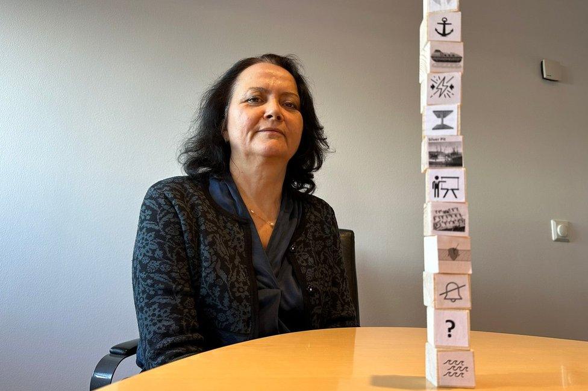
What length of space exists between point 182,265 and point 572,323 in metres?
2.24

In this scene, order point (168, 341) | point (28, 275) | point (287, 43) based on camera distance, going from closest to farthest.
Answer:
point (168, 341) < point (28, 275) < point (287, 43)

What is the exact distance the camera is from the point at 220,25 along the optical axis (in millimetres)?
2271

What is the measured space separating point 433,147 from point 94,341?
5.70 ft

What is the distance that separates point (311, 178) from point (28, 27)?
1.31m

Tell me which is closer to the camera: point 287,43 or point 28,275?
point 28,275

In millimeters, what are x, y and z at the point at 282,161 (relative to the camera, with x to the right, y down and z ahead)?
(-35, -108, 1581)

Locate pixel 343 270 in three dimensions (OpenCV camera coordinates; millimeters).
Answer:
(160, 243, 1630)

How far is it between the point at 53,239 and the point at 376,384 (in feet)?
5.53

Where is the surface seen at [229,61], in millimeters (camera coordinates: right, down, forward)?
(-293, -605, 2268)

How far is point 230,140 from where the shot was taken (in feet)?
5.30

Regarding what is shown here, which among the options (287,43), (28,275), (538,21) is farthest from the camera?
(538,21)

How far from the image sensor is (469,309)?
2.09ft

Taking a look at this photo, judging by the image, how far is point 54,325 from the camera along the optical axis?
193cm

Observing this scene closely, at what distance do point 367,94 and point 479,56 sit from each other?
697 mm

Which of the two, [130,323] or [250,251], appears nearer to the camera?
[250,251]

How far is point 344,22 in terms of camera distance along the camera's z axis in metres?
2.48

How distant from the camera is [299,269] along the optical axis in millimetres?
1464

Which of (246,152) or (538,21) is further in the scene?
(538,21)

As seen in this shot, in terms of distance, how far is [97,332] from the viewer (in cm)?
197

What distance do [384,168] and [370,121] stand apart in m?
0.24

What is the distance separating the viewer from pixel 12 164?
1.96m

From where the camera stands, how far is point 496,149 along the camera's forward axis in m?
2.62
